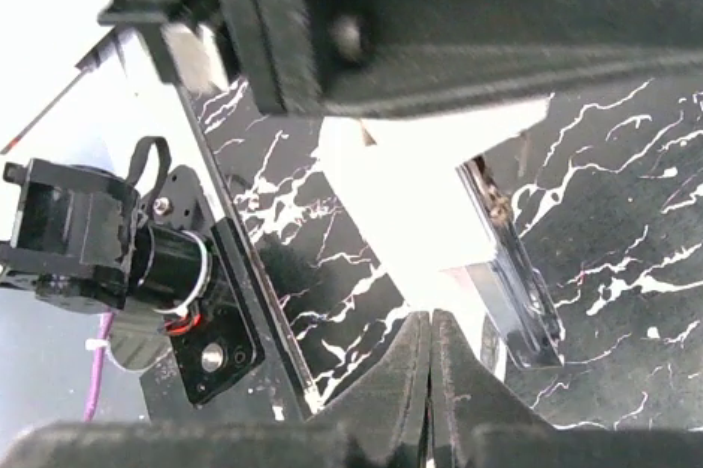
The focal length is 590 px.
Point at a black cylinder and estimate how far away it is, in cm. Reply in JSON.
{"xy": [165, 263], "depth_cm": 41.2}
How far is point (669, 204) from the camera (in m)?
0.324
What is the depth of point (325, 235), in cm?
42.0
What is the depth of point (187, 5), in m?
0.075
